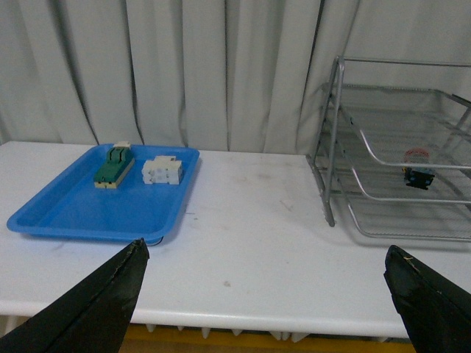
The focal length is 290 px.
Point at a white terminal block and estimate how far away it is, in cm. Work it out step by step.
Pixel: (162, 170)
Opposite edges: (142, 169), (182, 170)
Size in pixels = √((182 − 142)² + (170 − 169)²) = 40 px
Actual size ≈ 8.3 cm
Depth = focal length × actual size / size in pixels = 290 × 8.3 / 40 = 60.2 cm
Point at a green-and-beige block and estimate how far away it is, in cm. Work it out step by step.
Pixel: (112, 165)
Opposite edges: (105, 161), (127, 174)
Size in pixels = √((127 − 105)² + (174 − 161)²) = 26 px
Actual size ≈ 5.7 cm
Depth = focal length × actual size / size in pixels = 290 × 5.7 / 26 = 63.6 cm
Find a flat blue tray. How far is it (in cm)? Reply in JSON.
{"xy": [59, 213], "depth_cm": 53.0}
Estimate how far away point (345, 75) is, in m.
0.632
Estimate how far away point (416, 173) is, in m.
0.569
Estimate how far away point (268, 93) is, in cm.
66.6
